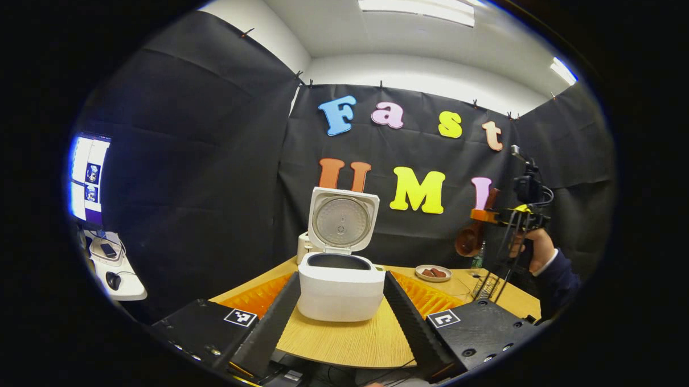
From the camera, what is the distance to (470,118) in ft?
3.216

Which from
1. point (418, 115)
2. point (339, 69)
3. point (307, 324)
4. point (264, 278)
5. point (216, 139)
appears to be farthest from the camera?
point (339, 69)

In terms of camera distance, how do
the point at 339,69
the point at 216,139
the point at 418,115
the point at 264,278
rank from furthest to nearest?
the point at 339,69, the point at 418,115, the point at 216,139, the point at 264,278

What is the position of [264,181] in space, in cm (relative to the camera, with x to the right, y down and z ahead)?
(-46.4, -8.1, 97.9)

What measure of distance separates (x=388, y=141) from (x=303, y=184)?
1.996ft

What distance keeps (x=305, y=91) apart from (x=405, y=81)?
32.48 inches

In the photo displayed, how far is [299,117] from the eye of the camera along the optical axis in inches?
45.23

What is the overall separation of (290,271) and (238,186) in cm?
54.3

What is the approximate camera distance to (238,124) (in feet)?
2.503

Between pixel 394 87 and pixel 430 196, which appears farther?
pixel 394 87

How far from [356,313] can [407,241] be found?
27.98 inches

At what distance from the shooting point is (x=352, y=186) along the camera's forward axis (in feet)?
3.515

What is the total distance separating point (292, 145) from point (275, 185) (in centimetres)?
31.2

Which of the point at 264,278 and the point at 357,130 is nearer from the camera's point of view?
the point at 264,278

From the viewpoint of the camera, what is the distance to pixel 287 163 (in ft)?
3.570

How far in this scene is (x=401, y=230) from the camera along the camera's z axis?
3.241 feet

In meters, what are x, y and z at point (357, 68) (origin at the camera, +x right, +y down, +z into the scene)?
(0.137, -1.677, 1.647)

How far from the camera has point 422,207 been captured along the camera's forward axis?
988 millimetres

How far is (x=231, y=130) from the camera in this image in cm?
73.0

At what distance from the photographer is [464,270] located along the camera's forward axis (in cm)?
76.5

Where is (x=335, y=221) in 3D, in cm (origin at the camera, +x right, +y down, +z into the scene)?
(-3.0, 10.6, 60.9)

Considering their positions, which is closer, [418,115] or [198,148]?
[198,148]

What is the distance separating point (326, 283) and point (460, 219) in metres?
0.940
